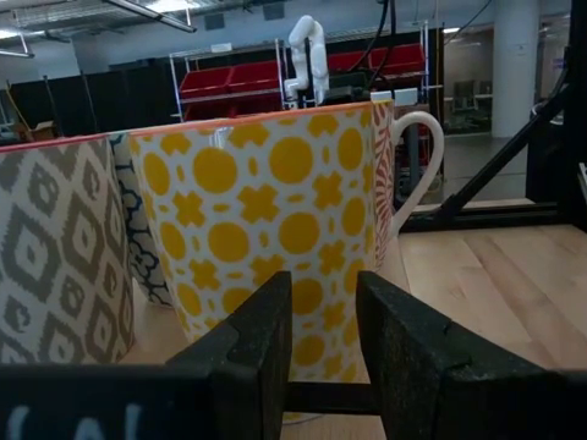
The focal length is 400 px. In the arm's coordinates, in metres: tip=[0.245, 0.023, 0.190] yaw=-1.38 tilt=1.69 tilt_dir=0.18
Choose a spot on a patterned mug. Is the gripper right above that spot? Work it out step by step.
Patterned mug: pixel (14, 234)
Spot straight below the gripper: below the picture
Gap right in the picture ≈ -0.110 m
Gap up in the picture ≈ 0.035 m
Picture right, in the arm's axes = (cos(yaw), sin(yaw)) = (cos(-1.38), sin(-1.38)) = (0.190, -0.982)
Picture up, in the arm's axes = (-sin(yaw), cos(yaw)) = (0.982, 0.190)
Move = gap right × picture right + gap up × picture up = -0.110 × (0.190, -0.982) + 0.035 × (0.982, 0.190) = (0.013, 0.115) m
Target = tip + move = (0.245, 0.023) + (0.013, 0.115) = (0.258, 0.138) m
Length of the move = √(0.013² + 0.115²) = 0.116 m
Lined up (within 0.02 m)? 0.116 ≥ 0.02, so no
